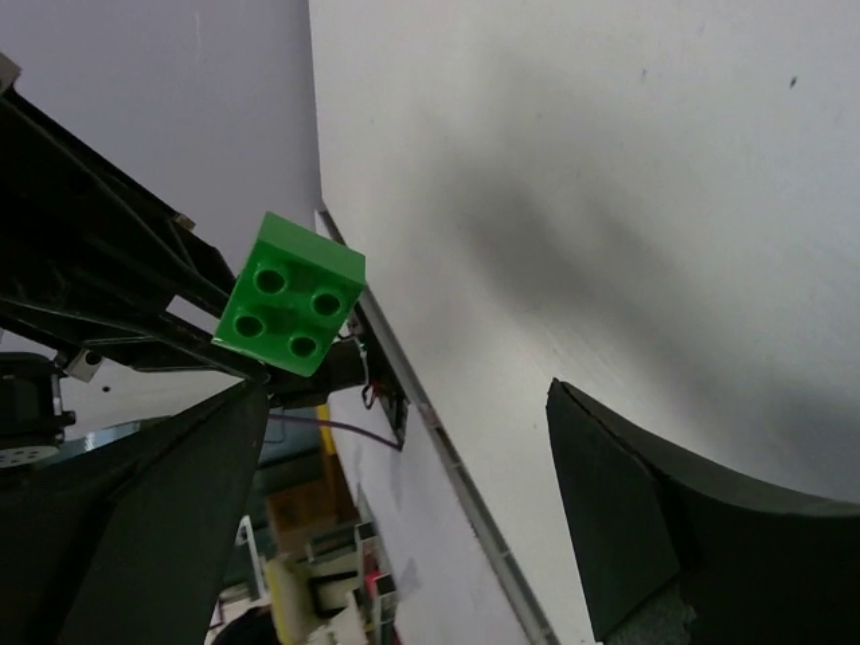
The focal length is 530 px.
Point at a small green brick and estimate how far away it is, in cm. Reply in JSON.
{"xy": [300, 285], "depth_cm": 14.2}
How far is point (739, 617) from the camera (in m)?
0.063
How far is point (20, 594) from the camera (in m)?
0.061
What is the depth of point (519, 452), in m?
0.356
